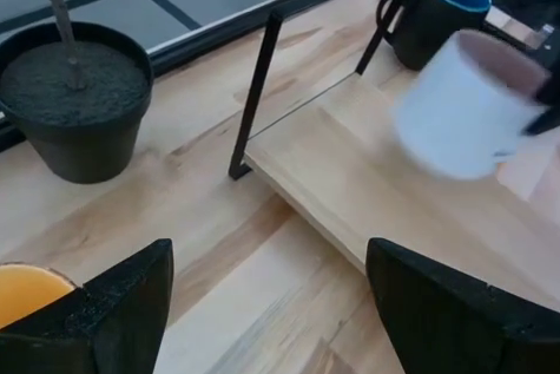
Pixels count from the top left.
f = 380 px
How must the orange mug at (6, 290) translate in the camera frame (left/right, up/down, forward/back) to arrive where the white mug at (465, 110) is? Give it in inches. Positive means left and up and forward. Return JSON.

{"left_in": -11.6, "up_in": 4.5, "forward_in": 2.5}

Compared with the orange mug at (6, 290), is the dark blue mug at (447, 8) on the right or the left in the picture? Return JSON.

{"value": "right"}

Toward the white mug at (465, 110): does the dark blue mug at (447, 8) go closer to the camera or farther from the camera? Return JSON.

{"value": "closer"}

Is the width of the white mug at (465, 110) shorter than 3 inches? Return JSON.

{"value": false}

For moving the dark blue mug at (447, 8) to the white mug at (465, 110), state the direction in the image: up or down. Return JSON.

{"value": "down"}

